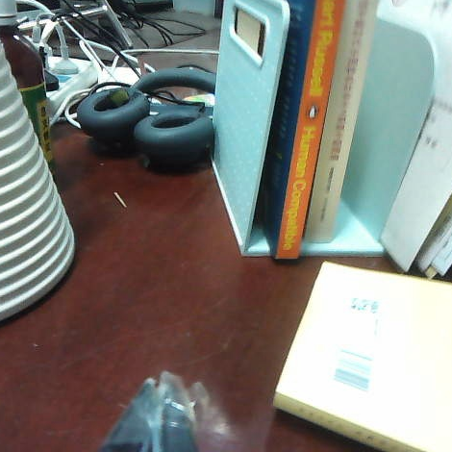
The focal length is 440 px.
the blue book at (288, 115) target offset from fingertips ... right 68 mm, up 0 mm, forward 226 mm
